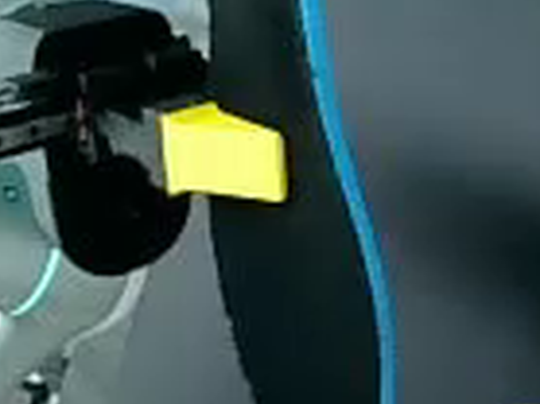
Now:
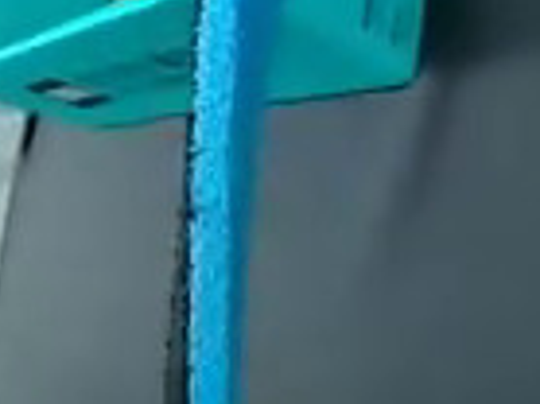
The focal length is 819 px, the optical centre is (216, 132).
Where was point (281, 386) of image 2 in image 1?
[522, 174]
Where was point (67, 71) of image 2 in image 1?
out of view
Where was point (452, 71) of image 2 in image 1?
out of view
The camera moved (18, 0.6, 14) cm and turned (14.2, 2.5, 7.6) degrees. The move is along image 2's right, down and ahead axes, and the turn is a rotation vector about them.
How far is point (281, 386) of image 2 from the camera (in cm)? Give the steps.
Match in image 1: (522, 174)
Lens distortion: too large to triangulate
Depth ≈ 43.3 cm
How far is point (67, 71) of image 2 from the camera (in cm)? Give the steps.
Match in image 1: out of view, so can't triangulate
Depth ≈ 52.0 cm
